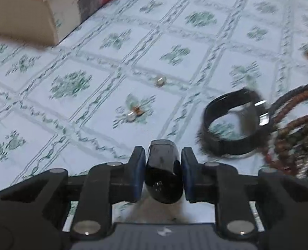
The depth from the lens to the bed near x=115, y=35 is 0.34 metres.
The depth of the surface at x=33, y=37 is 0.34 metres.
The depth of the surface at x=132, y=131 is 0.24 metres.
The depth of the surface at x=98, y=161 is 0.22 metres.
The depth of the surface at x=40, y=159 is 0.22 metres.
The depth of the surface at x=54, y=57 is 0.32 metres.
